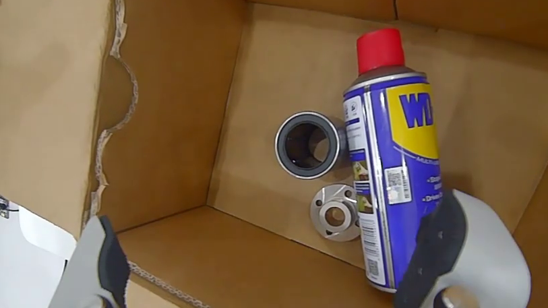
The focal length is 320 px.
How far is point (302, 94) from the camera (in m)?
0.31
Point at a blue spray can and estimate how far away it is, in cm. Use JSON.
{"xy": [394, 173], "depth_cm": 22.8}
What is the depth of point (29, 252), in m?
1.57
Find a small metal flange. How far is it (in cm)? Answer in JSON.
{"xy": [336, 213], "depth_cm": 30.7}
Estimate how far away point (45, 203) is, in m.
0.24
